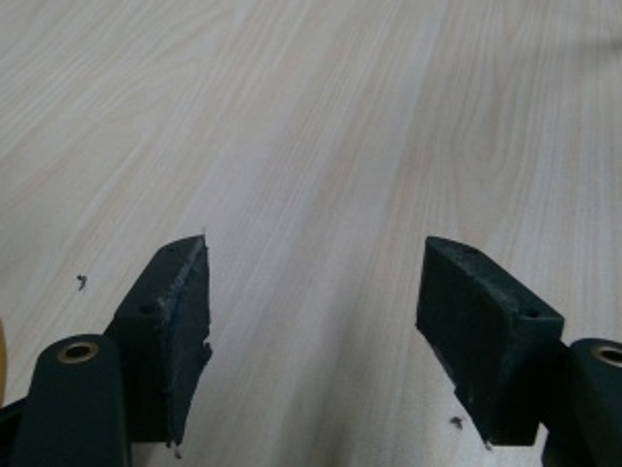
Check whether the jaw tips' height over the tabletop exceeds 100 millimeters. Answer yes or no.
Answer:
no
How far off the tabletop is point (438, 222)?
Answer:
0 millimeters
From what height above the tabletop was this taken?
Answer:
151 millimeters
